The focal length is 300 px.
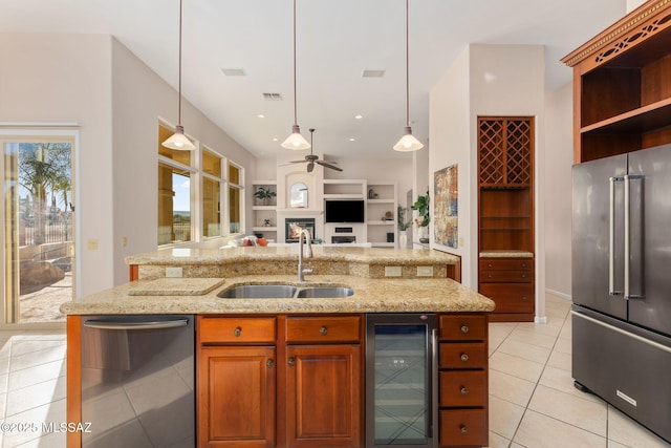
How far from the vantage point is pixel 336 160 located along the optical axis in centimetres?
959

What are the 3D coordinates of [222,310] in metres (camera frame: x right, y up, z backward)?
(-0.57, -0.44, -1.54)

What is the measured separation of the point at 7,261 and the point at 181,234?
6.80ft

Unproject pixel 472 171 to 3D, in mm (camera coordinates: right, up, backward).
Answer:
(1653, 633, -3672)

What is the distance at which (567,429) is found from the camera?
190 cm

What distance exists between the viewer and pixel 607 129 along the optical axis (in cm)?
233

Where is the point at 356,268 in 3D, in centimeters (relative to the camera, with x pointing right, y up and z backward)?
(16, -33, -225)

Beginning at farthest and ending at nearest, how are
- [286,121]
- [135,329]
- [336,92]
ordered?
[286,121]
[336,92]
[135,329]

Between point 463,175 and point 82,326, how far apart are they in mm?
3811

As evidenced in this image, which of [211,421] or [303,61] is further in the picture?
[303,61]

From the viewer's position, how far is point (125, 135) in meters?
3.55

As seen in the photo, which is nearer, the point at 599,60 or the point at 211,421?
the point at 211,421

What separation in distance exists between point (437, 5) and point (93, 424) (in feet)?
13.1

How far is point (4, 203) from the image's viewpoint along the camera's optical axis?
3.46 metres

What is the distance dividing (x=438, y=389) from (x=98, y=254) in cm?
361

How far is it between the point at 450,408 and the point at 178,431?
140cm

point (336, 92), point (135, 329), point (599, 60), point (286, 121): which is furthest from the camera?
point (286, 121)

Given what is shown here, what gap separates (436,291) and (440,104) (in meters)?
3.59

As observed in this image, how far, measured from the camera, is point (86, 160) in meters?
3.34

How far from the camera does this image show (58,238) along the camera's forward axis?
343 cm

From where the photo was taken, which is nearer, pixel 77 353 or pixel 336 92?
pixel 77 353

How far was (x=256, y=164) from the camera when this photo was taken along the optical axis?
9625 millimetres

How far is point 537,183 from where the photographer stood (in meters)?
3.66
